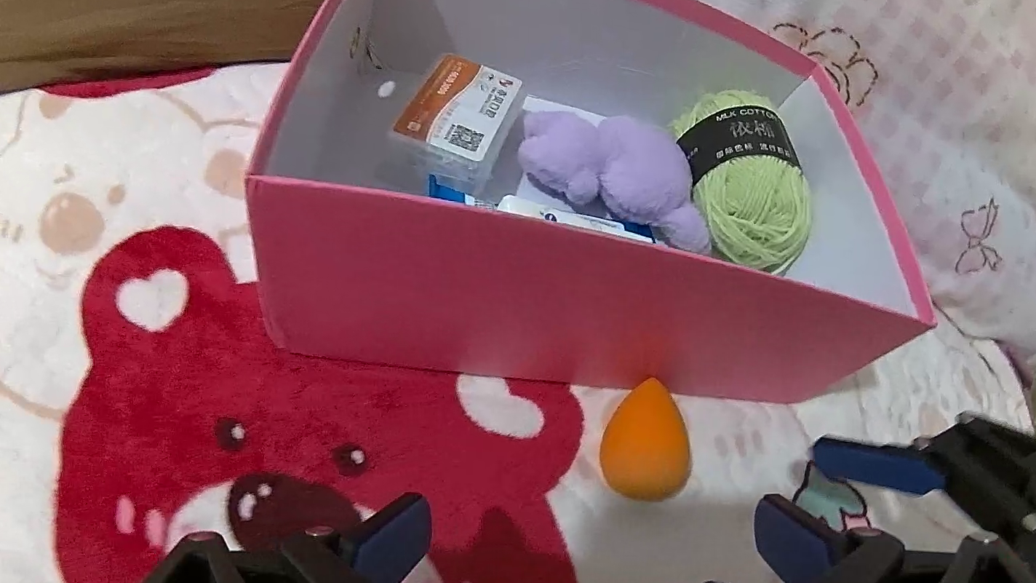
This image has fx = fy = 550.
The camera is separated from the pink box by 19.0 cm.
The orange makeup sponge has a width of 3.8 cm.
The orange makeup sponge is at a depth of 22.3 cm.
